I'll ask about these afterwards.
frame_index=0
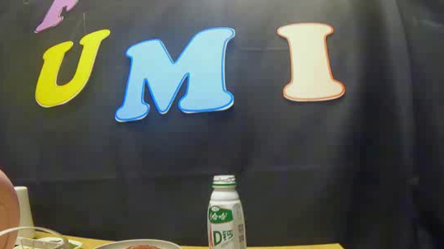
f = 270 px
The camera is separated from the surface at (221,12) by eighty-one centimetres.
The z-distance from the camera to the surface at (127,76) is seventy-nine centimetres.
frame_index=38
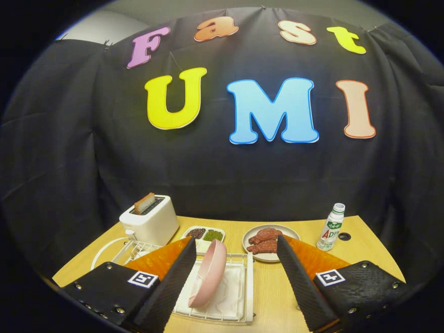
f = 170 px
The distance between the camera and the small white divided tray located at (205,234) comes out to fifty-eight centimetres.
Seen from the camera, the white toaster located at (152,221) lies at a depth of forty-nine centimetres.
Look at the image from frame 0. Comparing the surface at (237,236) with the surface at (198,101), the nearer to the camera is the surface at (237,236).
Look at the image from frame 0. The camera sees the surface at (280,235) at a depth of fifty-nine centimetres.
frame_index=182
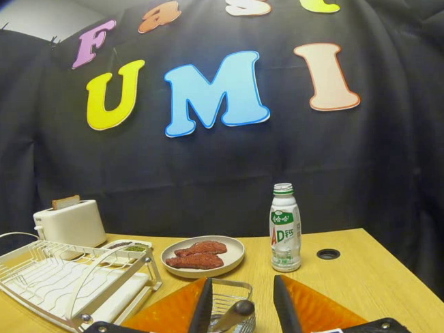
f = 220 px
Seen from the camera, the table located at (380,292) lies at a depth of twenty-three centimetres.
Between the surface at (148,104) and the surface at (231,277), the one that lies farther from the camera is the surface at (148,104).
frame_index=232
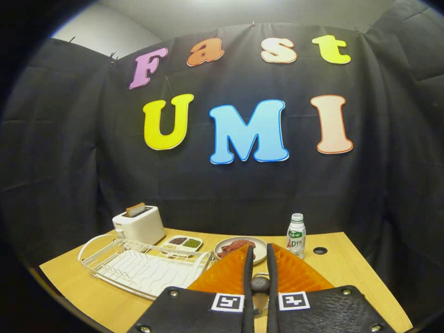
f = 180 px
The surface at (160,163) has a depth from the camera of ninety-two centimetres.
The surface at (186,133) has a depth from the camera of eighty-seven centimetres.
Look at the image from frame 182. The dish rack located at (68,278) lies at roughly thirty-six centimetres from the camera.
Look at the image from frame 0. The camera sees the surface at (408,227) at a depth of fifty-four centimetres.
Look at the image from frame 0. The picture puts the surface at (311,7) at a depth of seventy-seven centimetres.
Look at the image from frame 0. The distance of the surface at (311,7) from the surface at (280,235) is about seventy-nine centimetres.
